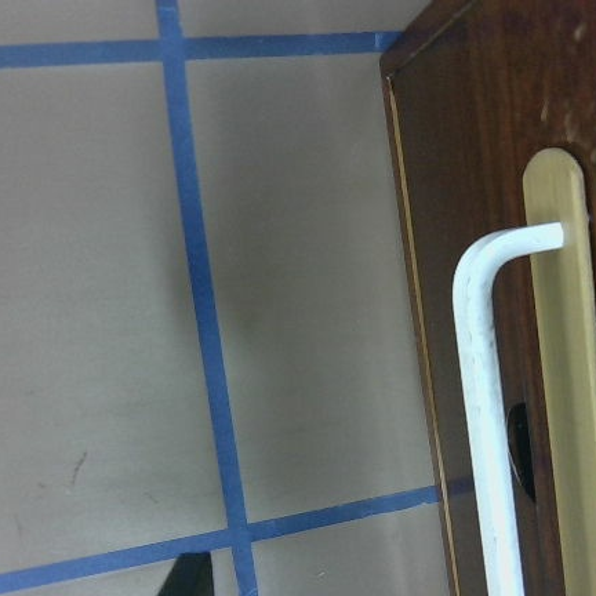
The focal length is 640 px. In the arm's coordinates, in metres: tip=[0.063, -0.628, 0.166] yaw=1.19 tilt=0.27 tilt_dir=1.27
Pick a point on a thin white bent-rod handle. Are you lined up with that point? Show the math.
Thin white bent-rod handle: at (480, 455)
Going straight down, the gripper lands at: (290, 416)
Error right in the image ≈ 0.032 m
Error up in the image ≈ 0.018 m (measured in the arm's xy plane; from this camera angle, the point appears below the landing spot)
Image right, in the arm's axes = (cos(yaw), sin(yaw)) = (cos(1.19), sin(1.19)) = (0.372, 0.928)
Image up, in the arm's axes = (-sin(yaw), cos(yaw)) = (-0.928, 0.372)
Move = error right * image right + error up * image up = 0.032 * (0.372, 0.928) + 0.018 * (-0.928, 0.372) = (-0.005, 0.036) m
New position = tip + move = (0.063, -0.628) + (-0.005, 0.036) = (0.058, -0.592) m
Length of the move = sqrt((-0.005)^2 + 0.036^2) = 0.036 m
Lined up (within 0.02 m)? 0.036 >= 0.02, so no
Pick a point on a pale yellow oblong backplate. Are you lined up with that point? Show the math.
Pale yellow oblong backplate: at (574, 345)
Going straight down, the gripper lands at: (290, 416)
Error right in the image ≈ 0.060 m
Error up in the image ≈ 0.050 m
Image right, in the arm's axes = (cos(yaw), sin(yaw)) = (cos(1.19), sin(1.19)) = (0.372, 0.928)
Image up, in the arm's axes = (-sin(yaw), cos(yaw)) = (-0.928, 0.372)
Move = error right * image right + error up * image up = 0.060 * (0.372, 0.928) + 0.050 * (-0.928, 0.372) = (-0.024, 0.074) m
New position = tip + move = (0.063, -0.628) + (-0.024, 0.074) = (0.039, -0.554) m
Length of the move = sqrt((-0.024)^2 + 0.074^2) = 0.078 m
Lined up (within 0.02 m)? 0.078 >= 0.02, so no
